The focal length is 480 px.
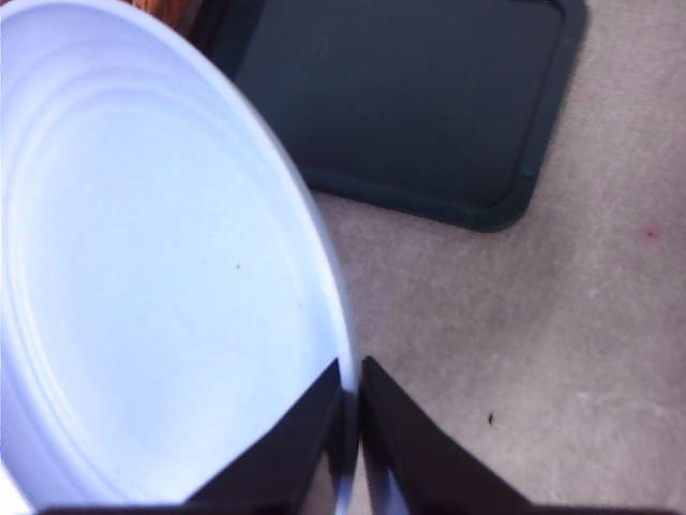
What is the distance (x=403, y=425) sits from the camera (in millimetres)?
85

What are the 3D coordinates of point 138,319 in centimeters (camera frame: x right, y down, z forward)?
(-7.1, 2.1, 16.1)

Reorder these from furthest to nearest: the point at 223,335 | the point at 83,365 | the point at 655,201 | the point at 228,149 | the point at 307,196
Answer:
the point at 655,201 > the point at 83,365 > the point at 223,335 > the point at 228,149 > the point at 307,196

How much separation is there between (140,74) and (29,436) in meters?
0.142

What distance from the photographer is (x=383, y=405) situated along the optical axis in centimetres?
9.3

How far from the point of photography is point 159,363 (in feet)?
0.532

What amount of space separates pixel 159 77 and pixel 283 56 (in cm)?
23.4

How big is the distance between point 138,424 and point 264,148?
0.124 metres

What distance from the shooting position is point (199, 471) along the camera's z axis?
0.160 m

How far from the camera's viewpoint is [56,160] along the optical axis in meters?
0.156

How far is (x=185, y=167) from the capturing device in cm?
13.4

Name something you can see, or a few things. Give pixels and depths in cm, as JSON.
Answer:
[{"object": "plate", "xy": [138, 278], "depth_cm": 15.6}]

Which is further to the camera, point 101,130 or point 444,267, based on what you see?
point 444,267

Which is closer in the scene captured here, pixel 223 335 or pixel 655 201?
pixel 223 335

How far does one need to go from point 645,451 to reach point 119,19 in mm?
282

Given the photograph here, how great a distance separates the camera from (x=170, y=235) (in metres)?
0.145

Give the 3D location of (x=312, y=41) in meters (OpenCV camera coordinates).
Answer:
(-0.027, -0.149, 0.337)

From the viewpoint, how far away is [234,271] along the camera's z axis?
137 millimetres
